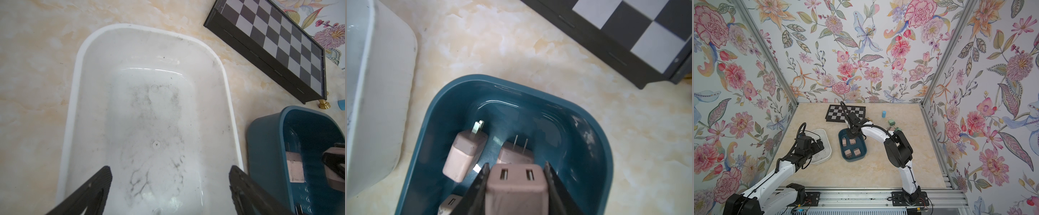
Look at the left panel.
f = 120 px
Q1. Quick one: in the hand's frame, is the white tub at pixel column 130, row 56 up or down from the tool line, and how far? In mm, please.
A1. up 69

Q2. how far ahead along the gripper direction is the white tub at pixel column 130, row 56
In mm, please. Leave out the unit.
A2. 117

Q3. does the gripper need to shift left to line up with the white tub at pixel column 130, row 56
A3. yep

